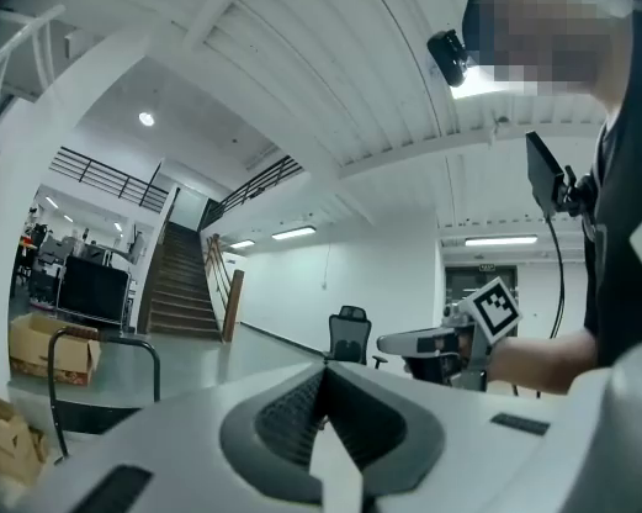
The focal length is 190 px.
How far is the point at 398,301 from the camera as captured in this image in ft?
8.336

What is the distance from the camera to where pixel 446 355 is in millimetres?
194

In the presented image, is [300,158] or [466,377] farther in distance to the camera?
[300,158]

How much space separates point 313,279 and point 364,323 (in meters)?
1.845

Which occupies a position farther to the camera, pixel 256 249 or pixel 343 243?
pixel 256 249

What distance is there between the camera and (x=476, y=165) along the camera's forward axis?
5.470 feet

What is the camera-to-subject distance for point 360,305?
290.1cm

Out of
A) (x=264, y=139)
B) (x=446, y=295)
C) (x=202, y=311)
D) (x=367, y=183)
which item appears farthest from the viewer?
(x=264, y=139)

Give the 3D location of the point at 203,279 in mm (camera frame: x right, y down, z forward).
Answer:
(-2763, 503, 3965)

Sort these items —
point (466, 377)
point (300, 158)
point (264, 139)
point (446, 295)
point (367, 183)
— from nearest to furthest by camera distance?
point (466, 377)
point (300, 158)
point (367, 183)
point (446, 295)
point (264, 139)

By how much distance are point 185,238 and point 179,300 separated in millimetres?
3156

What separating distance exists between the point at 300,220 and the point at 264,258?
1.834 meters

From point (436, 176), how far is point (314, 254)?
104.10 inches

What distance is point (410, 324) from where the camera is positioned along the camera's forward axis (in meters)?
2.314

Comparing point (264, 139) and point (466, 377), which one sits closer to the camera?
point (466, 377)

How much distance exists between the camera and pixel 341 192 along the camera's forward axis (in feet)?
7.958

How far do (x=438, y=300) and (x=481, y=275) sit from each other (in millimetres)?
2604

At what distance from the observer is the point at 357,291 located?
118.74 inches

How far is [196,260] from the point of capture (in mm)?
4460

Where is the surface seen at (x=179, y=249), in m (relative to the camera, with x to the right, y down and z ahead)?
(-3.935, -0.244, 4.491)

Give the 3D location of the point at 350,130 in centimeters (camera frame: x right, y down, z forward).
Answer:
(29.5, -131.5, 172.7)

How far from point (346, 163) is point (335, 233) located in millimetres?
1683

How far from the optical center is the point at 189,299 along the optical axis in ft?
10.288
